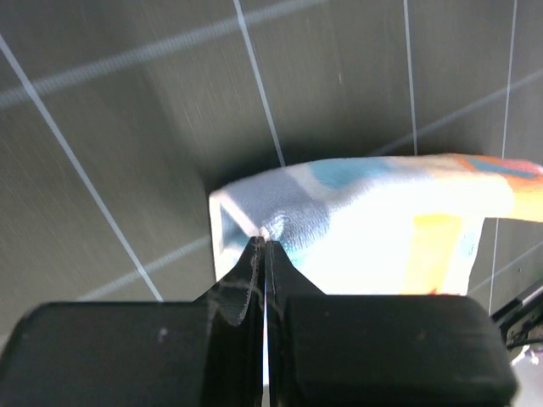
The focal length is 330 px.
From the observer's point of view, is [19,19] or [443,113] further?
[443,113]

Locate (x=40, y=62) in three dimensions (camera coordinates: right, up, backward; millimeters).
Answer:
(-100, 62, -142)

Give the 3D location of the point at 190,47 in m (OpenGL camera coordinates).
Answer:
(-0.041, 0.078, -0.165)

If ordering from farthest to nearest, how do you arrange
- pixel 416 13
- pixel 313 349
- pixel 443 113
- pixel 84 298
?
1. pixel 443 113
2. pixel 416 13
3. pixel 84 298
4. pixel 313 349

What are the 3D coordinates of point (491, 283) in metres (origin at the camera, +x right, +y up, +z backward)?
(0.258, -0.092, -0.387)

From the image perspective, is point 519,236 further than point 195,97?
Yes

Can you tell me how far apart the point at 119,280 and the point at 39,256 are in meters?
0.042

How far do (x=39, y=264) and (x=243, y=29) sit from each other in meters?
0.161

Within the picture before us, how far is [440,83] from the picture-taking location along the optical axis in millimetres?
242

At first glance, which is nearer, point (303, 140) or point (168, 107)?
point (168, 107)

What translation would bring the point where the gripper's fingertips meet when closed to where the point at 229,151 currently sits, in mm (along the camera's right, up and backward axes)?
(-21, 49, -43)

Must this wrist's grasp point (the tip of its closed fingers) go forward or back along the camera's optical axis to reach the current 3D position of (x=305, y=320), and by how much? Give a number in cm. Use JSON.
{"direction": "back", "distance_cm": 11.6}

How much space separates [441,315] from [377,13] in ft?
0.711

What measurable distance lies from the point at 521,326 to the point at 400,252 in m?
0.335

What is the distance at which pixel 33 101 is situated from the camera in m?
0.146

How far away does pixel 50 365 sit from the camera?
30mm

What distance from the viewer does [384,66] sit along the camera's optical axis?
217mm

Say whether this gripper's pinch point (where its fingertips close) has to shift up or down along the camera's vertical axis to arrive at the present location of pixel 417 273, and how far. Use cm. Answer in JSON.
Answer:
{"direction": "down", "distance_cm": 3.8}

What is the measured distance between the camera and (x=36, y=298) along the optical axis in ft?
0.577

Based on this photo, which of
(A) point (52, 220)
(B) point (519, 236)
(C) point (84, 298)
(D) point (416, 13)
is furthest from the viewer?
(B) point (519, 236)

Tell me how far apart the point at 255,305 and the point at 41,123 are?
0.138 metres

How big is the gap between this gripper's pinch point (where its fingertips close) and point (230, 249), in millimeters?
59

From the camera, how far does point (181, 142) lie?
7.07 inches

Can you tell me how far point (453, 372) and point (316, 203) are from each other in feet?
0.459

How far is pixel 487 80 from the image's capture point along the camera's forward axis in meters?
0.262

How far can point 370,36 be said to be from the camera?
0.672ft

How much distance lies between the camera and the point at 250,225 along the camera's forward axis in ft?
0.541
